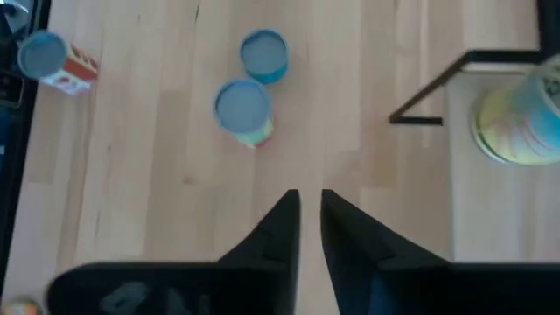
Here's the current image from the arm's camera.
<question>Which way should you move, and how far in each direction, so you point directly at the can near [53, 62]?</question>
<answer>Left by 0.299 meters, then up by 0.043 meters</answer>
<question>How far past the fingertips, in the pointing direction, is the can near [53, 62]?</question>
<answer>Roughly 0.281 meters</answer>
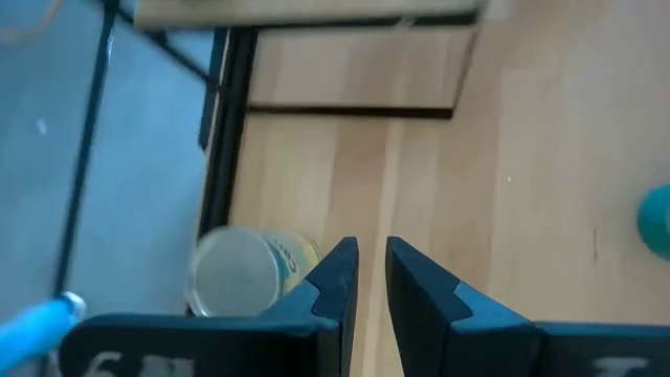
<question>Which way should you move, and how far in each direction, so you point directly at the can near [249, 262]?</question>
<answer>Left by 0.069 meters, then down by 0.064 meters</answer>
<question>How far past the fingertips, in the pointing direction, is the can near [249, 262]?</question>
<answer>Roughly 0.097 meters</answer>
